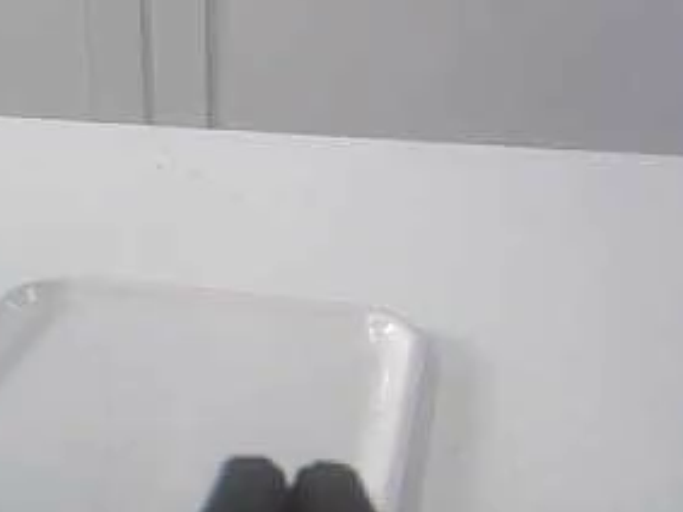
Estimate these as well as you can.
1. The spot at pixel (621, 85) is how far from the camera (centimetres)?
Around 87.5 cm.
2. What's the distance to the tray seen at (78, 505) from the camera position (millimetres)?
Maybe 422 mm.
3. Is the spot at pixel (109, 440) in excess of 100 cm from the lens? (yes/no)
no
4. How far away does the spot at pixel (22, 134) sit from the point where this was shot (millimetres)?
That's 746 mm.
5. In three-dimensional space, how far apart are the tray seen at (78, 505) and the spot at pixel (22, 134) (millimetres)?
Roughly 381 mm in a straight line.
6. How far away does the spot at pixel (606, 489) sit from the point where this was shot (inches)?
Somewhere near 17.1 in.
